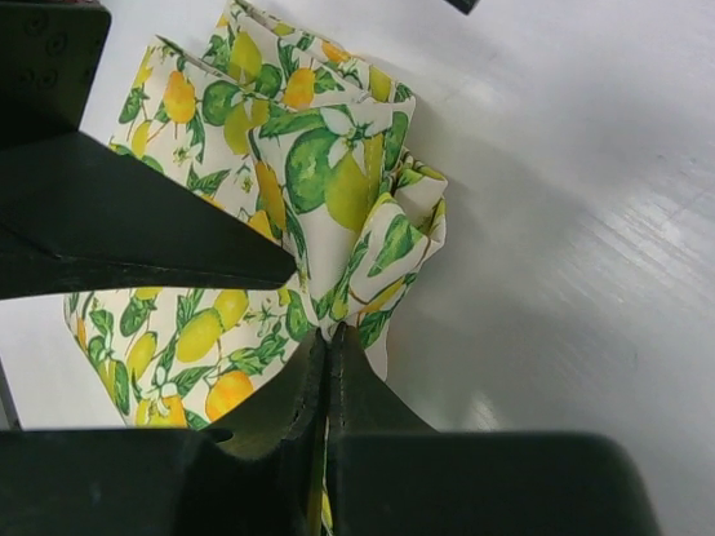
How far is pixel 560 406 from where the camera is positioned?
0.488 ft

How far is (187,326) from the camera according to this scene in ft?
0.669

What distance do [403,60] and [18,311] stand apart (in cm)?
39.5

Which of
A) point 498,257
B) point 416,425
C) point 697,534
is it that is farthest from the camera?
point 498,257

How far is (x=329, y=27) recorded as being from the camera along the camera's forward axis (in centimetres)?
21.8

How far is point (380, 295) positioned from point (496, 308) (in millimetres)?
46

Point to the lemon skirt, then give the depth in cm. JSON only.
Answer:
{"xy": [323, 178], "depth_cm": 13.5}

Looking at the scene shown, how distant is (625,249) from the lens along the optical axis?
141 millimetres

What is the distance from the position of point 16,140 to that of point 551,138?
151 millimetres

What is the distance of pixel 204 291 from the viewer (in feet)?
0.671

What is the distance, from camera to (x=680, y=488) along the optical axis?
0.423 ft

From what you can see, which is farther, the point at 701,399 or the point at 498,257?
the point at 498,257

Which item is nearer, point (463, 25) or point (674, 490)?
point (674, 490)

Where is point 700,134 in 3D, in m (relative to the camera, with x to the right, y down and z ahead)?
(0.089, -0.034, 0.132)

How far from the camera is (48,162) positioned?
0.137 m

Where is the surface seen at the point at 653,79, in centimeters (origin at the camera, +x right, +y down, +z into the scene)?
(8.1, -5.2, 14.0)

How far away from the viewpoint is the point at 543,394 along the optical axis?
0.152 m

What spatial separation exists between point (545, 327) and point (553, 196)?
39 millimetres
